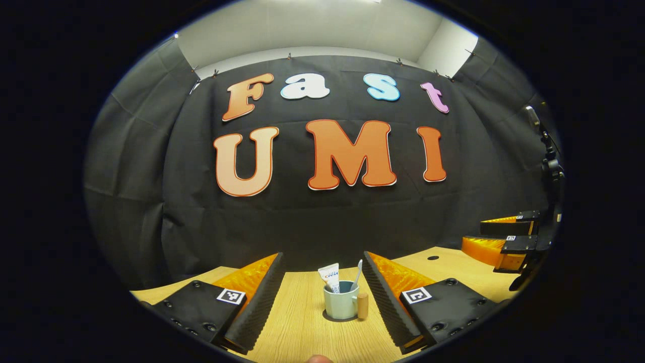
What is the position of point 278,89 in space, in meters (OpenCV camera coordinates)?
(-0.222, -0.545, 0.647)

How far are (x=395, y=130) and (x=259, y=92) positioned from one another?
70.8cm

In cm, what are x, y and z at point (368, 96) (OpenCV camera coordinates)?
(23.1, -51.8, 68.2)

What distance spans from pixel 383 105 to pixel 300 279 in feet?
3.124

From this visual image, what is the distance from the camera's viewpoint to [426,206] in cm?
65.4

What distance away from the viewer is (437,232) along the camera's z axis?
0.647 metres

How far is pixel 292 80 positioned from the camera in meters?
0.651

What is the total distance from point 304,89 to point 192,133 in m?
0.610

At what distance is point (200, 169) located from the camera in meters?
0.569

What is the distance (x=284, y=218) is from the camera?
59.2 cm

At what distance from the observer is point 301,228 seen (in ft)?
1.952

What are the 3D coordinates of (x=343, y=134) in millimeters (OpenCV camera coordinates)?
(89, -247, 644)

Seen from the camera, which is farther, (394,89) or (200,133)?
(394,89)

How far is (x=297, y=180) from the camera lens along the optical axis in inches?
24.01

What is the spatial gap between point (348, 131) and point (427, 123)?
0.481m

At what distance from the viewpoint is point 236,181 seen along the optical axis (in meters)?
0.581

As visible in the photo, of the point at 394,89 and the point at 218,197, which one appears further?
the point at 394,89

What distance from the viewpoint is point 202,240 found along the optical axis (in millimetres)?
532

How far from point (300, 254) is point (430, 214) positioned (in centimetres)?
63.6

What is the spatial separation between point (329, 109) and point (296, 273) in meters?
0.807
